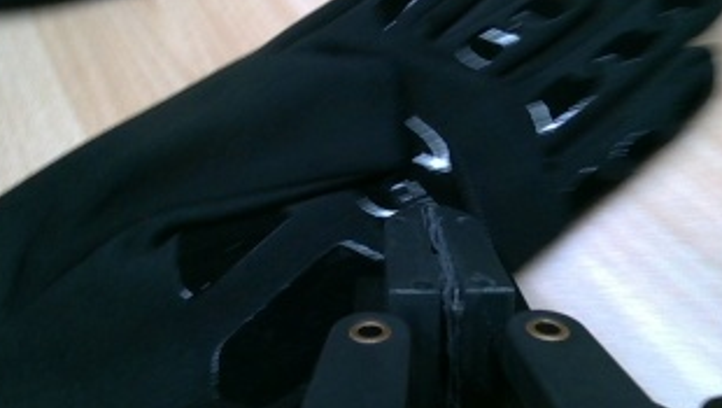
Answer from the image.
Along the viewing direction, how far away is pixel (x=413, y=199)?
12.0 centimetres
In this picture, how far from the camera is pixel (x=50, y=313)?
11.4 centimetres
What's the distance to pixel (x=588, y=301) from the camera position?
11.2 centimetres
